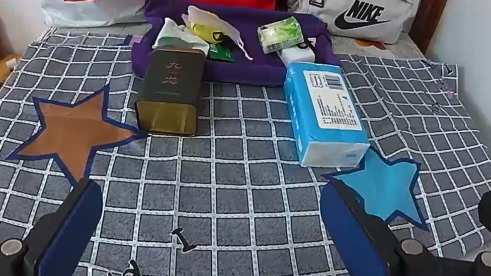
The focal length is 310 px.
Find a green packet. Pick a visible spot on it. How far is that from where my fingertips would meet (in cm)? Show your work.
Where the fingertips would meet: pixel (211, 180), depth ≈ 13.1 cm
Green packet: pixel (279, 35), depth ≈ 52.6 cm
Ahead = object depth - fingertip depth = 52.6 - 13.1 = 39.5 cm
Right of the fingertips ≈ 11.9 cm
Down from the fingertips ≈ -14.8 cm
Distance = √(ahead² + right² + down²) = √(39.5² + 11.9² + (-14.8)²) = 43.8 cm
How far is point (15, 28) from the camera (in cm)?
77.2
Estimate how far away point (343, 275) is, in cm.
27.7
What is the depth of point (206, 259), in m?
0.292
